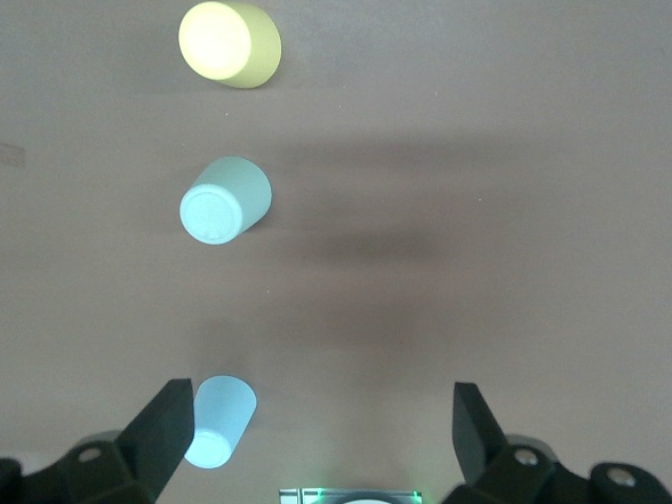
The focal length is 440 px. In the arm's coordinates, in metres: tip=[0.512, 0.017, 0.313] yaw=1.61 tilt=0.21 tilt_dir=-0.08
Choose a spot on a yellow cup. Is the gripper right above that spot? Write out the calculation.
Yellow cup: pixel (229, 45)
Going straight down, the gripper lands at: (350, 193)
Offset right in the image ≈ -0.091 m
Offset up in the image ≈ 0.139 m
Image right, in the arm's axes = (cos(yaw), sin(yaw)) = (cos(1.61), sin(1.61)) = (-0.039, 0.999)
Image up, in the arm's axes = (-sin(yaw), cos(yaw)) = (-0.999, -0.039)
Move = offset right · image right + offset up · image up = -0.091 · (-0.039, 0.999) + 0.139 · (-0.999, -0.039) = (-0.135, -0.096) m
New position = tip + move = (0.512, 0.017) + (-0.135, -0.096) = (0.377, -0.079) m
Distance to move = √((-0.135)² + (-0.096)²) = 0.166 m
Lined up (within 0.02 m)? 0.166 ≥ 0.02, so no
